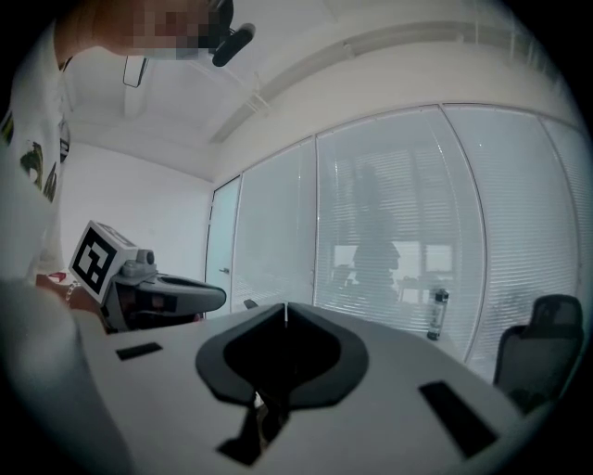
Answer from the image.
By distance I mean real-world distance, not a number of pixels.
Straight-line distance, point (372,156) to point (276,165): 37.6 inches.
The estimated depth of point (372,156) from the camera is 31.9 inches.
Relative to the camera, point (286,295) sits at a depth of 42.6 inches.
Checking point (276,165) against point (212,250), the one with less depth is point (276,165).
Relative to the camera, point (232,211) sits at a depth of 71.1 inches.
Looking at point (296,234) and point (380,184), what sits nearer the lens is point (380,184).
